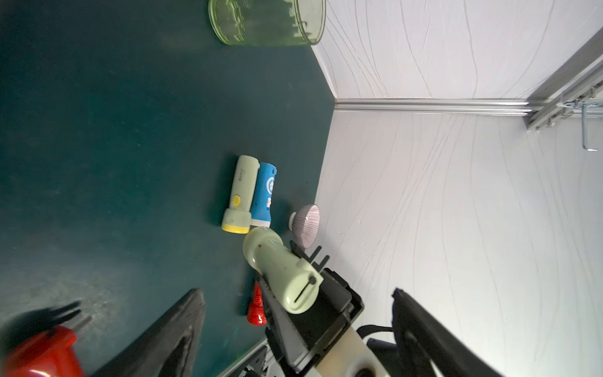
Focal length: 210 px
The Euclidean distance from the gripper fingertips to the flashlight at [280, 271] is 0.103 m.
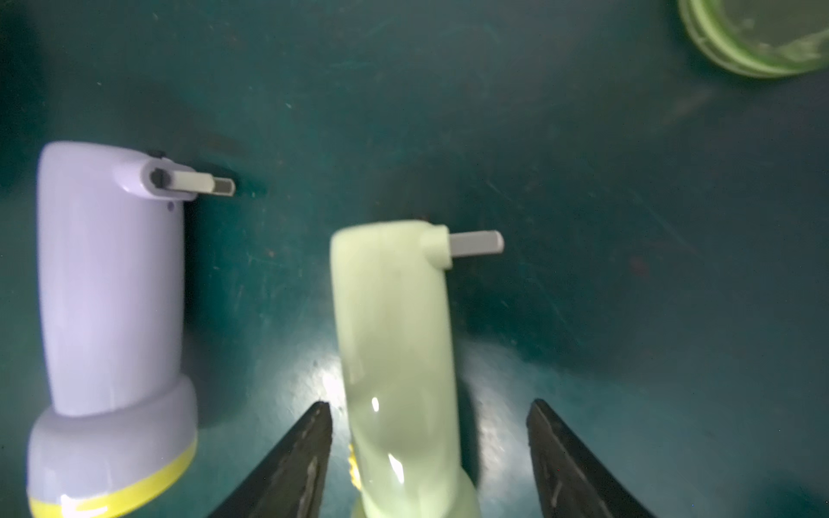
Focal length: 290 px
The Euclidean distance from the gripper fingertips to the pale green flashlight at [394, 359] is 0.030 m.
